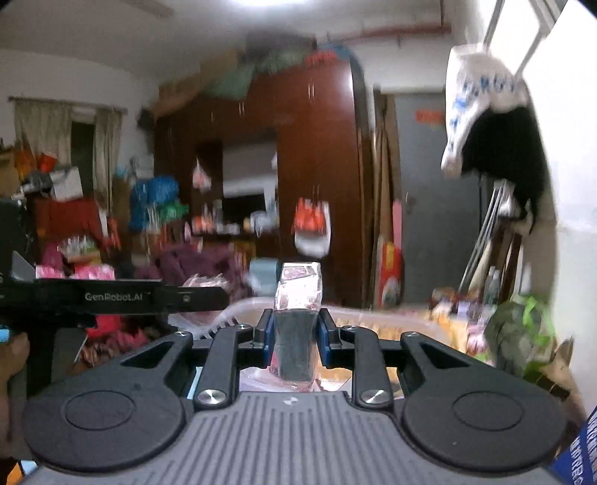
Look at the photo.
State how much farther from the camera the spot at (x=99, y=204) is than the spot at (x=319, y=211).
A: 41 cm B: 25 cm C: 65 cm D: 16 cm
C
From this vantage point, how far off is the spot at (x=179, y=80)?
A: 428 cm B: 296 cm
B
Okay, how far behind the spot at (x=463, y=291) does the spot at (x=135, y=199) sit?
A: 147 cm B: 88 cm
A
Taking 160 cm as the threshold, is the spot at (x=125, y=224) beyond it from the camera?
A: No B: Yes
B
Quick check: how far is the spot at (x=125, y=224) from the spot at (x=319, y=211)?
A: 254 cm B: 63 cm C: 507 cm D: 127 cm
A
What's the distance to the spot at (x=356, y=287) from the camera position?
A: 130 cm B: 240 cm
B
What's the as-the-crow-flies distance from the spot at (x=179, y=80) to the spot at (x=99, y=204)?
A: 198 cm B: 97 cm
A
